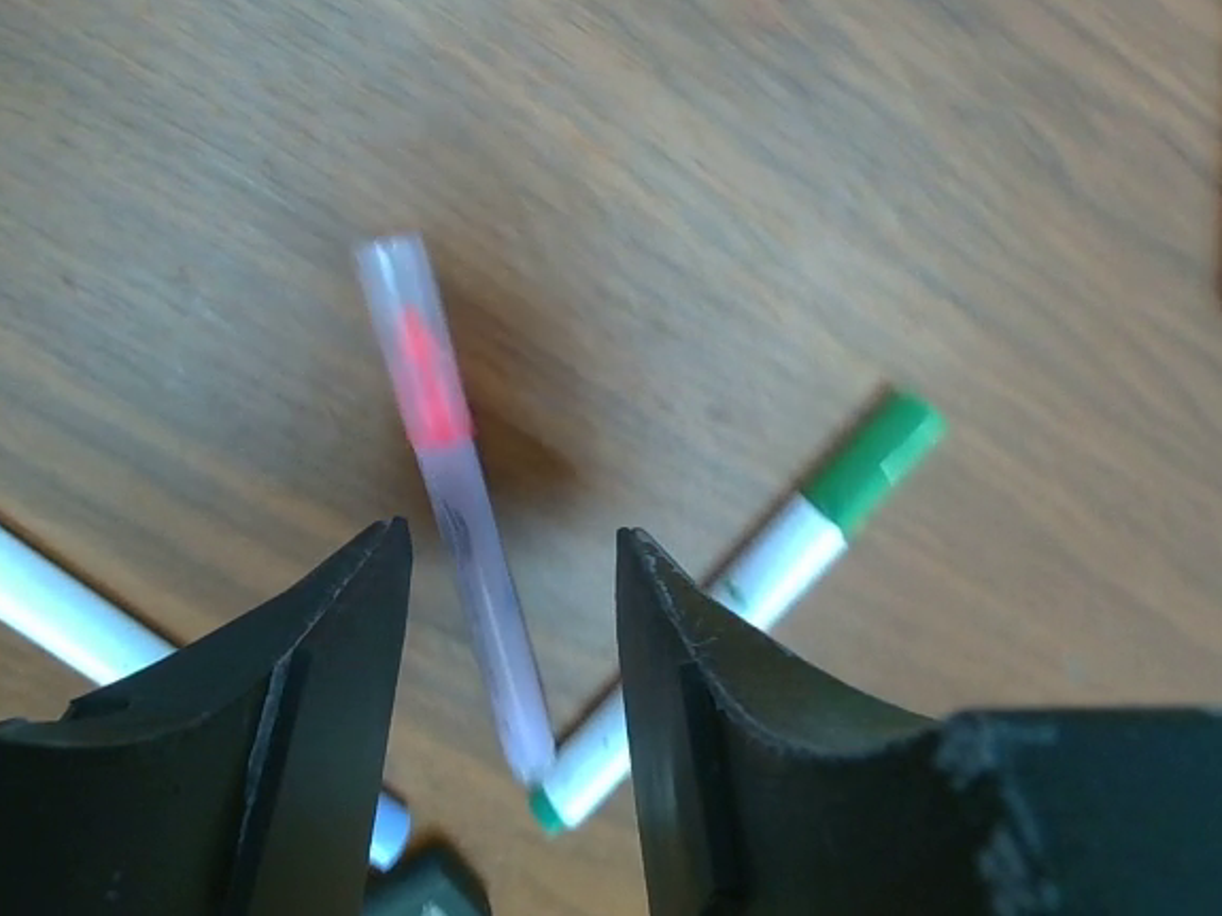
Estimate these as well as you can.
The length of the green cap at (861, 475) is about 0.030 m.
In the real scene, the green cap at (861, 475) and the pen at (398, 283) are separated by 0.098 m, point to point.
For the pen at (398, 283), the width is 0.011 m.
To fit around the green cap at (861, 475), the fingers should spread 0.013 m.
From the lens, the pen at (398, 283) is about 0.150 m away.
